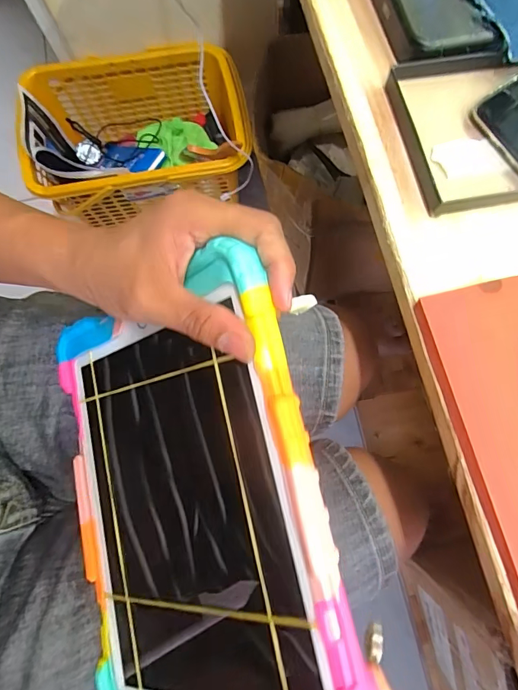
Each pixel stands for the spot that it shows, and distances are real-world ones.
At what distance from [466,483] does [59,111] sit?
0.875 m

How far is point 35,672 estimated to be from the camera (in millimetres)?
291

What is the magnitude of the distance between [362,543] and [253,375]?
0.163 m

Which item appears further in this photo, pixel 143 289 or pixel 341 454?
pixel 341 454

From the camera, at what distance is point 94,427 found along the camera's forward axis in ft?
1.022

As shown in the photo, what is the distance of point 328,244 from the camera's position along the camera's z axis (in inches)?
24.30

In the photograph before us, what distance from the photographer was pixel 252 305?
211 millimetres

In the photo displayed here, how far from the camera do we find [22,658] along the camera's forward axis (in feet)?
0.988

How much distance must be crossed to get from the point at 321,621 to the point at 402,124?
0.268m

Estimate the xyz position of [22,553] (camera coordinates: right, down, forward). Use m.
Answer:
(-0.172, 0.152, 0.345)

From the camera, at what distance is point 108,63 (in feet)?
2.260

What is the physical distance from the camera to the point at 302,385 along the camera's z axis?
1.017 ft

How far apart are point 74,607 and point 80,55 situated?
80.2 cm

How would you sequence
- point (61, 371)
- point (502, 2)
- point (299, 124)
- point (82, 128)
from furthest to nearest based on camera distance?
point (82, 128) > point (299, 124) > point (61, 371) > point (502, 2)

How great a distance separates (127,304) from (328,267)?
0.492 meters

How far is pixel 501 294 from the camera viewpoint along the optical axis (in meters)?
0.204

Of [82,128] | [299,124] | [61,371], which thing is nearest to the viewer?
[61,371]

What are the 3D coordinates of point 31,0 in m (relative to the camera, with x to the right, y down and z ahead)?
(-0.343, -0.525, 0.612)

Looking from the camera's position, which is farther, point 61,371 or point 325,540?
point 61,371

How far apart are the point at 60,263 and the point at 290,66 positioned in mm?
593

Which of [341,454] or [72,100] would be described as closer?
[341,454]

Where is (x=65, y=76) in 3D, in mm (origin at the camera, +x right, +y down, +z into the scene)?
(-330, -465, 702)

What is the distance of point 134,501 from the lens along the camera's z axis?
404 millimetres
